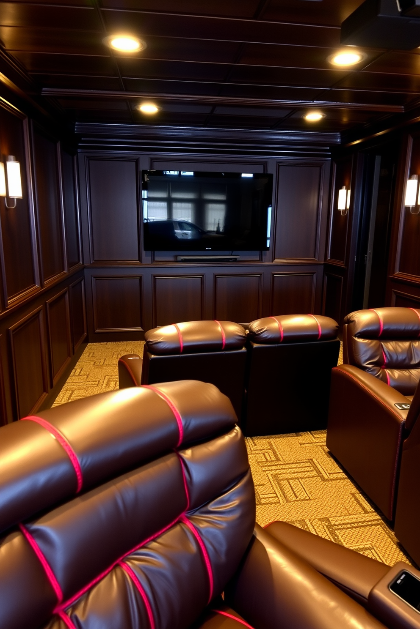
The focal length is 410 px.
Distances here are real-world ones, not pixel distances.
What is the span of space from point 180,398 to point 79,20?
197 centimetres

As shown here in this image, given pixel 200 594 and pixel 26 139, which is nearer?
pixel 200 594

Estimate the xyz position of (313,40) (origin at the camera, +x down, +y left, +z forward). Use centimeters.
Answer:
(-144, -54, 217)

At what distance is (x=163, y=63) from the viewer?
253 cm

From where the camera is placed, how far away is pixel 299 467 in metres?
2.27

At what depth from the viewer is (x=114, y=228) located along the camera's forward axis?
14.5 feet

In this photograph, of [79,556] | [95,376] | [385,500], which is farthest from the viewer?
[95,376]

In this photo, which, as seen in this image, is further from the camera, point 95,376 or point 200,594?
point 95,376

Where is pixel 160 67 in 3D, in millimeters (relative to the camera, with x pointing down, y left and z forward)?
(-1564, 312, 2605)

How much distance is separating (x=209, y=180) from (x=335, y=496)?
344cm

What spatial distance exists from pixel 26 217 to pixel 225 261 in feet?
8.07

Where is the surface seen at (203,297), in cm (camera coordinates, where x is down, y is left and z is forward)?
(-20, 7, 473)

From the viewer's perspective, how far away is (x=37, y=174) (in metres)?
2.88

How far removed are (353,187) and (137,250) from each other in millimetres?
2363

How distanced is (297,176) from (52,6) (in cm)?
333

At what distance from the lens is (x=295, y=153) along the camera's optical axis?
15.0ft

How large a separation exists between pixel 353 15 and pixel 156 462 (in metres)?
2.05

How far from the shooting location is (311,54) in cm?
235

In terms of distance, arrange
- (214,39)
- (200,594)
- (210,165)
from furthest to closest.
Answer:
(210,165) > (214,39) > (200,594)

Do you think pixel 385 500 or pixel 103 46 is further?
pixel 103 46

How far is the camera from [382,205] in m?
4.48

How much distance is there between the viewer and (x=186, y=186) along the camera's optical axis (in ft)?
14.5

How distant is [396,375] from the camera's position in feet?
7.12
